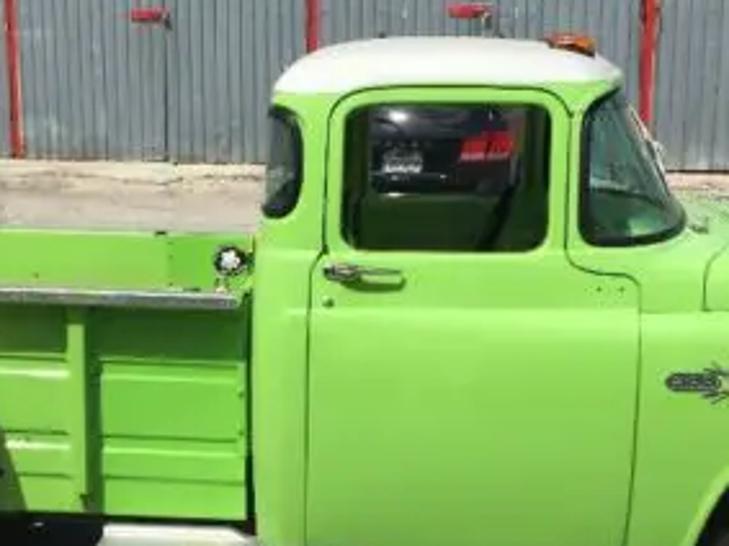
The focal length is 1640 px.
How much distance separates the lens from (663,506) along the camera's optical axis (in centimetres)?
491

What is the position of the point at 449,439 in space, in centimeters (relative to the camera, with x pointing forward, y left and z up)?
(492, -26, -50)

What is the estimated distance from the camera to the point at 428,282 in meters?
4.95

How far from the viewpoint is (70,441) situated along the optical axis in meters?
5.16

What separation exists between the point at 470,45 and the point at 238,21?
13403 mm

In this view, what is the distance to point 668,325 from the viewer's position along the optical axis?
488 cm

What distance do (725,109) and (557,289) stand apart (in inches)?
528

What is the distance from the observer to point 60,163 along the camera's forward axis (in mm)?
19238

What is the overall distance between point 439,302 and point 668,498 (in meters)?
0.90

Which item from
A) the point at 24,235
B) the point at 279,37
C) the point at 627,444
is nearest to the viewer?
the point at 627,444

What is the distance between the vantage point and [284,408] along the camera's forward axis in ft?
16.3

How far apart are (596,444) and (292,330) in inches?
38.1

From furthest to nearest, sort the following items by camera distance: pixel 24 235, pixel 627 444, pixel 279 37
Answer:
pixel 279 37
pixel 24 235
pixel 627 444

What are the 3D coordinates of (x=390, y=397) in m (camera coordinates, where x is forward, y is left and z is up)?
(4.92, -0.08, -0.38)

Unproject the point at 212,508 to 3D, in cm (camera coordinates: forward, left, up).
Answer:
(524, 49, -76)

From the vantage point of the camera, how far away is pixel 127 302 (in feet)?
16.4

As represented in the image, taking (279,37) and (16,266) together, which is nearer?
(16,266)

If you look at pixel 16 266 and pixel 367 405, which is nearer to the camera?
pixel 367 405

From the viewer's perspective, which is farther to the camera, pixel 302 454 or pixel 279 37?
pixel 279 37

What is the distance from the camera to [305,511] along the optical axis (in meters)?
5.01

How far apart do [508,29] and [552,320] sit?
13.6 m

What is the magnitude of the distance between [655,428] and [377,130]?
1223 mm

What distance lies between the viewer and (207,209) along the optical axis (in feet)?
53.9
